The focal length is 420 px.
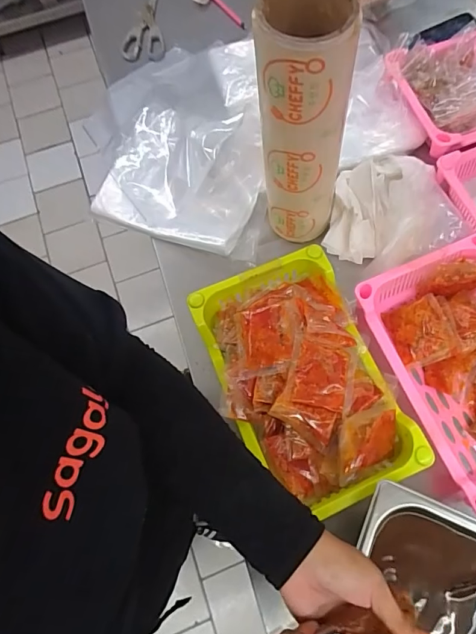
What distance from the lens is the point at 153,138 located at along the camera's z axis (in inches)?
26.33

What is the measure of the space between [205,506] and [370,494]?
0.183 metres

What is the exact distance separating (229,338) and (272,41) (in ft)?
1.064

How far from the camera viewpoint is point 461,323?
20.10 inches

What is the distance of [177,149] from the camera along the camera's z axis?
2.148 ft

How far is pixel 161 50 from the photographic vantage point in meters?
0.752

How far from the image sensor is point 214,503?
0.364 metres

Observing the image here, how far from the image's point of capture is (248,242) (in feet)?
1.972

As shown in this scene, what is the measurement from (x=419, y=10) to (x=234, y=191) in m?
0.509

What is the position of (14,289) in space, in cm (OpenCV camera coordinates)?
(-12.0, -1.5, 24.0)

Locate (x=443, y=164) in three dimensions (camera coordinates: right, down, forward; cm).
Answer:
(29.9, -22.3, 58.1)

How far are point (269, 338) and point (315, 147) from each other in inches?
8.88

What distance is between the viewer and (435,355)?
1.684 ft

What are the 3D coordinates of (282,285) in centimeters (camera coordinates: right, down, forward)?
(6.1, -4.3, 55.2)

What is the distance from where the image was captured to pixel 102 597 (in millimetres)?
274

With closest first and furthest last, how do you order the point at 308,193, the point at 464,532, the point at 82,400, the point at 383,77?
the point at 82,400 < the point at 464,532 < the point at 308,193 < the point at 383,77

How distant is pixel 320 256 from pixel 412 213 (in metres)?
0.129

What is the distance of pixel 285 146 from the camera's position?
1.459ft

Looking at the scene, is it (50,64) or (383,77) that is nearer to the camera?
(383,77)

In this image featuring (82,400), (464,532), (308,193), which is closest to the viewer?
(82,400)

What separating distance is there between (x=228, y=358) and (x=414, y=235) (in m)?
0.288

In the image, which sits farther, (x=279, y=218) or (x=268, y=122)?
(x=279, y=218)

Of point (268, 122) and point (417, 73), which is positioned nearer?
point (268, 122)
